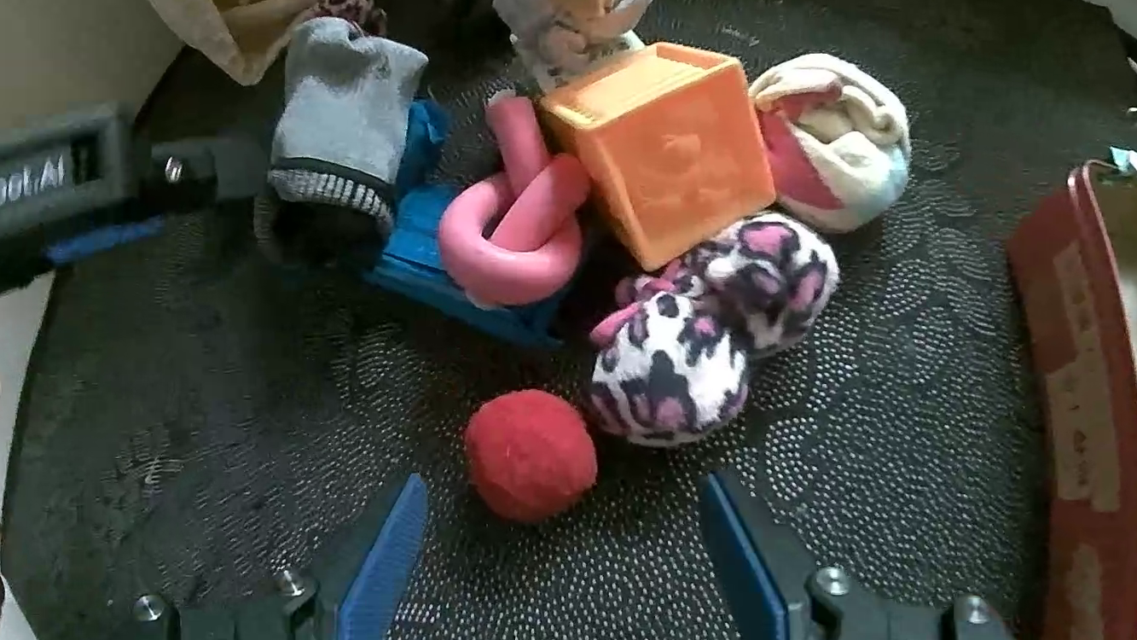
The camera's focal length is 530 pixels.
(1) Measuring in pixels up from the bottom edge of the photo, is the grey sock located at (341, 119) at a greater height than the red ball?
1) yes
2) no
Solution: 1
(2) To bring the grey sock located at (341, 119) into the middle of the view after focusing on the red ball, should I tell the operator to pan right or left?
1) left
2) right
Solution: 1
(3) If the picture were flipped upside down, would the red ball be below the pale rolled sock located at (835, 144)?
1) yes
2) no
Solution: 2
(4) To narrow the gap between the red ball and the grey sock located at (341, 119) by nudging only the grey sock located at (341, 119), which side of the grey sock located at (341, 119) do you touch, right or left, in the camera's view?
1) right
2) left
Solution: 2
